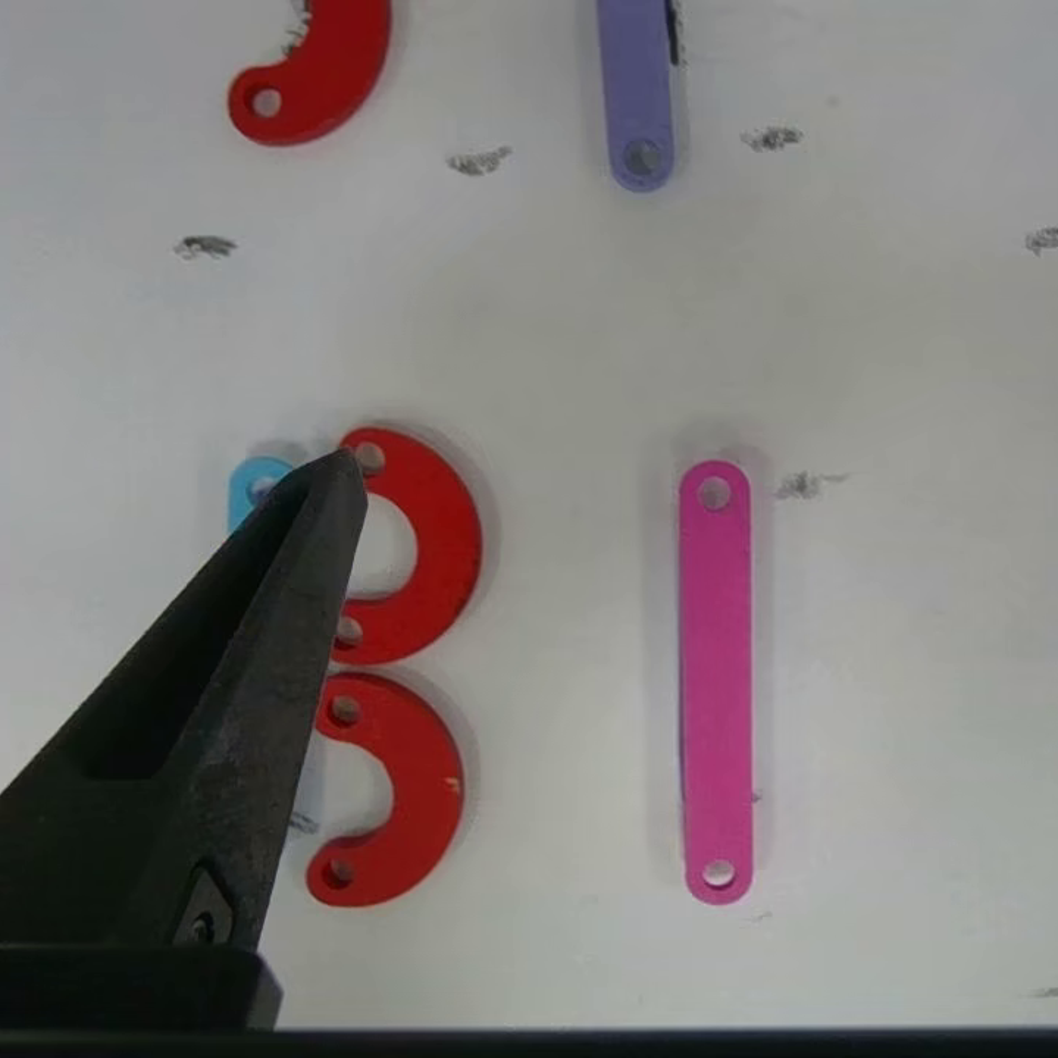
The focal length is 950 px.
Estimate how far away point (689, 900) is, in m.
0.291
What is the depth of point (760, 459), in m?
0.275
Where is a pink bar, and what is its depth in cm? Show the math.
Position in the image: (717, 526)
Endpoints: (714, 462), (717, 904)
Span in the image = √((717 - 714)² + (904 - 462)²) = 442 px
Actual span ≈ 13.0 cm
Depth = focal length × actual span / span in the image = 950 × 13.0 / 442 = 27.9 cm
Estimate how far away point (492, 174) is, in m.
0.264
